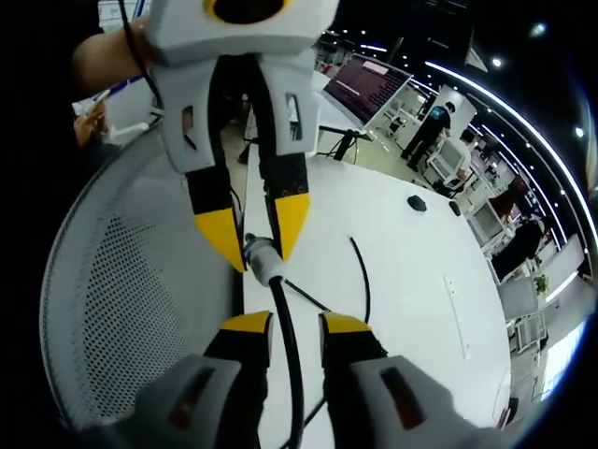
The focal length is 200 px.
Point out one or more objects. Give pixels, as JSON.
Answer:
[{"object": "cable", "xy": [292, 354]}]

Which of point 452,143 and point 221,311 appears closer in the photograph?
point 221,311

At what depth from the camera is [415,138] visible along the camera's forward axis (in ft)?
9.486

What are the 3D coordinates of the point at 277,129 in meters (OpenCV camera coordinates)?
(-0.010, -0.047, 0.087)

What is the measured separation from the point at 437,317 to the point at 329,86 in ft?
2.870

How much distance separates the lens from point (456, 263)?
54.6 centimetres

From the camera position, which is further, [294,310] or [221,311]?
[294,310]

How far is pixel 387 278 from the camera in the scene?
404 millimetres

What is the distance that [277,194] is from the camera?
104 millimetres

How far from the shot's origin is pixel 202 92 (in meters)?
0.062

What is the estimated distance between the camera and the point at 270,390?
8.27 inches

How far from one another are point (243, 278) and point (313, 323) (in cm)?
13.8

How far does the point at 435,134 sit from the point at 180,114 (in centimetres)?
369.8

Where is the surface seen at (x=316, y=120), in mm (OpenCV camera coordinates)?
(9, -55, 92)

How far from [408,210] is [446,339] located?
1.472 feet

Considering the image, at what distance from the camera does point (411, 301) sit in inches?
15.11

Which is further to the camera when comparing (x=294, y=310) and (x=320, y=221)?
(x=320, y=221)

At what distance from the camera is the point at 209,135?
0.077 m
